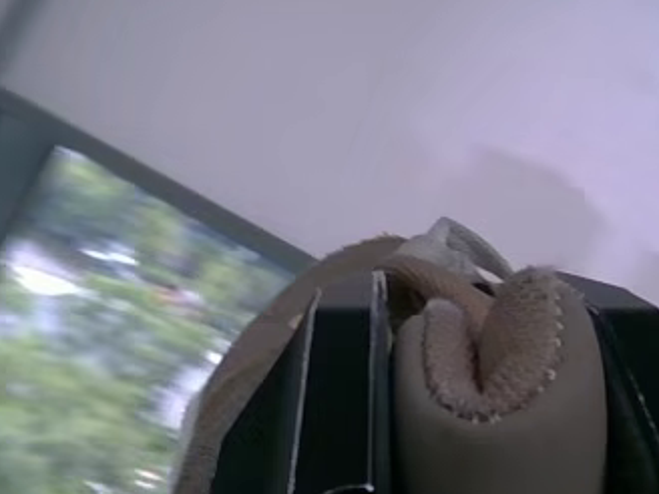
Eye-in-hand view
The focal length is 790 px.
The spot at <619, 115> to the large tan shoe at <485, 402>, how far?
Approximately 92.7 cm.

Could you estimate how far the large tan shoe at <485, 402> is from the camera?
I'd estimate 6.6 cm.

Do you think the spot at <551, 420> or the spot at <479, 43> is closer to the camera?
It's the spot at <551, 420>.

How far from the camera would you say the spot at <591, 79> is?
Depth: 93.1 cm.

